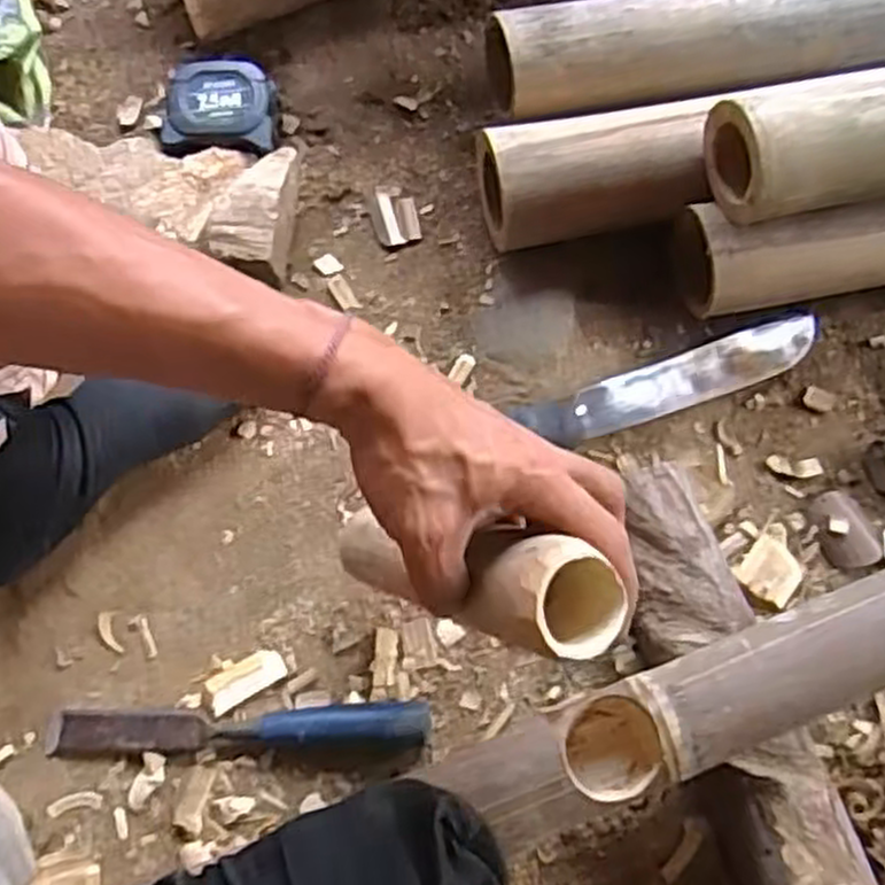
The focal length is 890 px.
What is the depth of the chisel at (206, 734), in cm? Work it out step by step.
Edges: (56, 734), (432, 724)
True size ≈ 22.7 cm
Size in the image = sqrt((432 - 56)^2 + (734 - 724)^2) = 376 px
Distance from the camera = focal length * true size / size in the image = 890 * 22.7 / 376 = 53.7 cm
